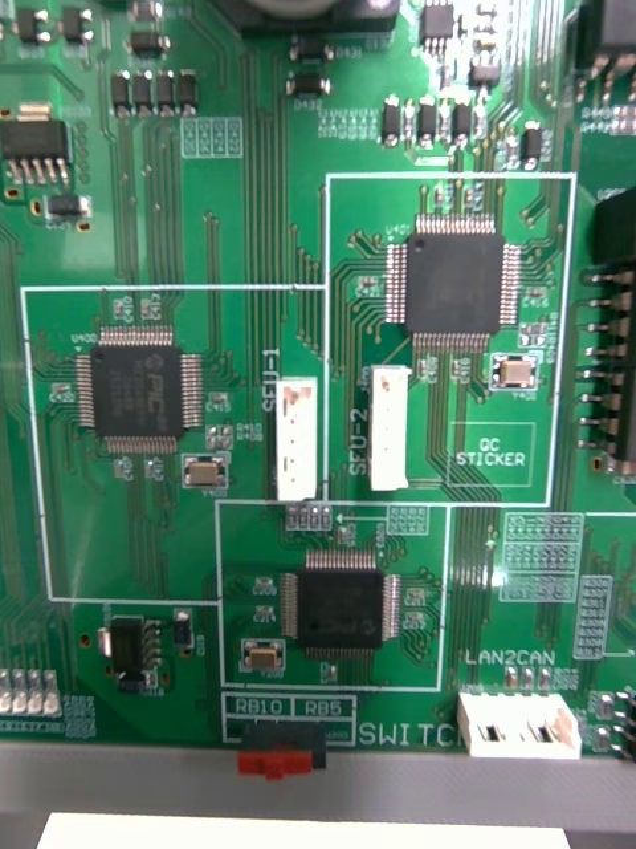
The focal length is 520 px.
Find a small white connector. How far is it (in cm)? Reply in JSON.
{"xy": [484, 726], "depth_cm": 5.9}
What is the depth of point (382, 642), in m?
0.060
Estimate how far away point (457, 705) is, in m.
0.062
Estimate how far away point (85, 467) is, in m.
0.058
